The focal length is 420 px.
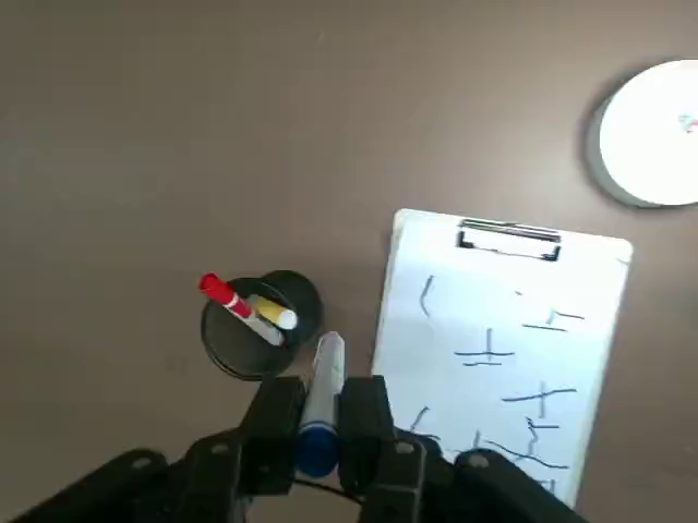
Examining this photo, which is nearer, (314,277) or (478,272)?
(478,272)

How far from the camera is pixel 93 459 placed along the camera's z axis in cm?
51.2

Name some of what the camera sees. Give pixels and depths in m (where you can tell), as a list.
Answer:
- blue pen (319, 409)
- metal clip (509, 241): 0.406 m
- yellow-orange pen (271, 314): 0.350 m
- red pen (227, 298): 0.345 m

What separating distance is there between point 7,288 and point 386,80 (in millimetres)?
507

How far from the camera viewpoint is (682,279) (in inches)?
15.27

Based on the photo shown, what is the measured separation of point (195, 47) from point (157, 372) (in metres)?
0.362

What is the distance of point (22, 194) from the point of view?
490 mm

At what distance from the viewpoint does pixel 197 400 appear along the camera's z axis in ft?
1.580

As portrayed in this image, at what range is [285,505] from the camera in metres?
0.478

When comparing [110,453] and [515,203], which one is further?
[110,453]

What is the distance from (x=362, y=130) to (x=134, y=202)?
266 millimetres

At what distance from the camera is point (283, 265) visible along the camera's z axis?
44.9cm

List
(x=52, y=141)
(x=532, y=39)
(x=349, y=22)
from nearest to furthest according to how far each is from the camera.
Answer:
(x=532, y=39) < (x=349, y=22) < (x=52, y=141)

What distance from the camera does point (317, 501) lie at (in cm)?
47.1

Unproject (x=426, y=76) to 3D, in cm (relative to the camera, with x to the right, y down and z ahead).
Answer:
(7.2, -18.4, 40.7)

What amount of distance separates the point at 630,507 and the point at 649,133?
0.359 m

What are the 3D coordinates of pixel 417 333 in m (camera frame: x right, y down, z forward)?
(0.066, 0.069, 0.431)

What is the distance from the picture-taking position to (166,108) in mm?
453
